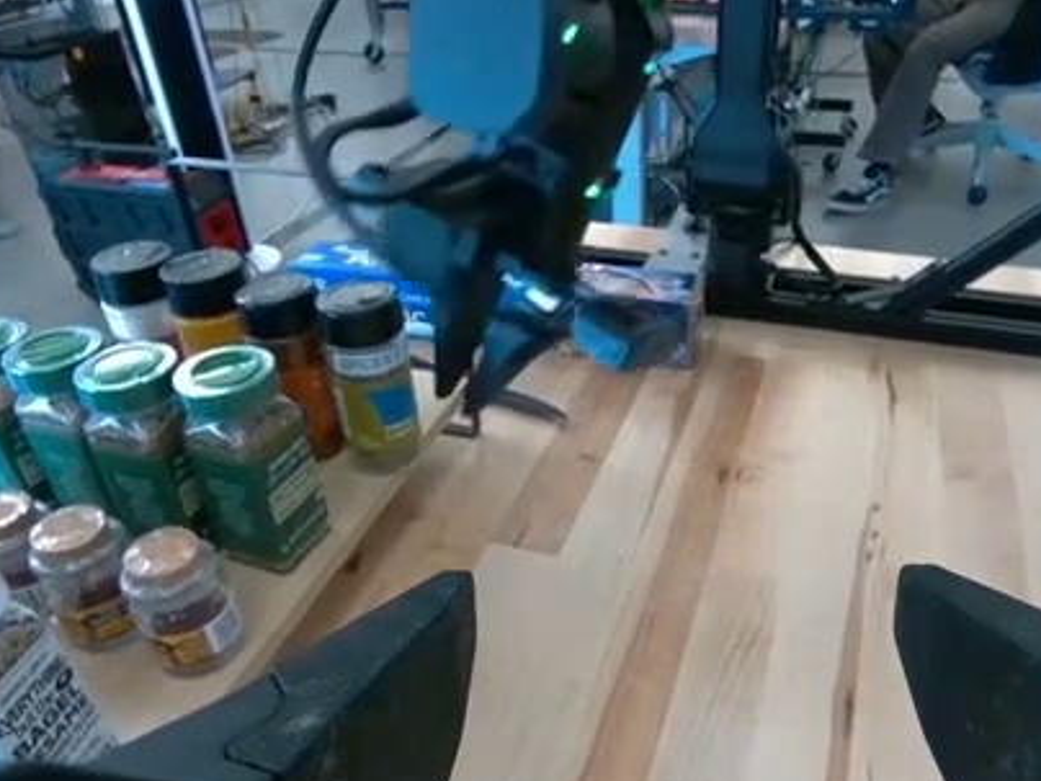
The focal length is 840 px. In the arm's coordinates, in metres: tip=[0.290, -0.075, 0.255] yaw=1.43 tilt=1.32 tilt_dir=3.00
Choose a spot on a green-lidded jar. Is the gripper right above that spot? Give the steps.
Green-lidded jar: pixel (248, 429)
Going straight down, the gripper lands: below the image
Offset right in the image: about -0.170 m
Offset up in the image: about 0.239 m
Image right, in the arm's axes = (cos(yaw), sin(yaw)) = (cos(1.43), sin(1.43)) = (0.140, 0.990)
Image up, in the arm's axes = (-sin(yaw), cos(yaw)) = (-0.990, 0.140)
Move = offset right * image right + offset up * image up = -0.170 * (0.140, 0.990) + 0.239 * (-0.990, 0.140) = (-0.260, -0.135) m
Target = tip + move = (0.290, -0.075) + (-0.260, -0.135) = (0.030, -0.210) m
Distance to move = sqrt((-0.260)^2 + (-0.135)^2) = 0.293 m
Lined up (within 0.02 m)? 0.293 >= 0.02, so no
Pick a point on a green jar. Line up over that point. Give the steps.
Green jar: pixel (122, 380)
Going straight down, the gripper lands: below the image
Offset right in the image: about -0.225 m
Offset up in the image: about 0.246 m
Image right, in the arm's axes = (cos(yaw), sin(yaw)) = (cos(1.43), sin(1.43)) = (0.140, 0.990)
Image up, in the arm's axes = (-sin(yaw), cos(yaw)) = (-0.990, 0.140)
Move = offset right * image right + offset up * image up = -0.225 * (0.140, 0.990) + 0.246 * (-0.990, 0.140) = (-0.275, -0.188) m
Target = tip + move = (0.290, -0.075) + (-0.275, -0.188) = (0.015, -0.263) m
Distance to move = sqrt((-0.275)^2 + (-0.188)^2) = 0.333 m
Lined up already (within 0.02 m)? 0.333 >= 0.02, so no
